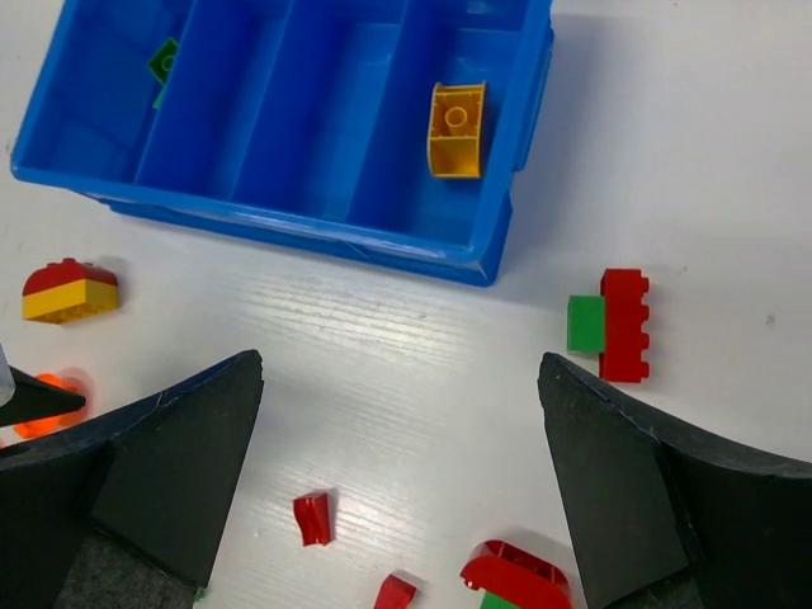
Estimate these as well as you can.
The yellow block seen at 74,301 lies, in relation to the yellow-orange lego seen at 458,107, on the left side of it in the image.
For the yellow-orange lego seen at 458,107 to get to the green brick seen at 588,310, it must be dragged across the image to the right.
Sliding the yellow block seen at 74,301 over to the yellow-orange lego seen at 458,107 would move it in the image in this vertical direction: up.
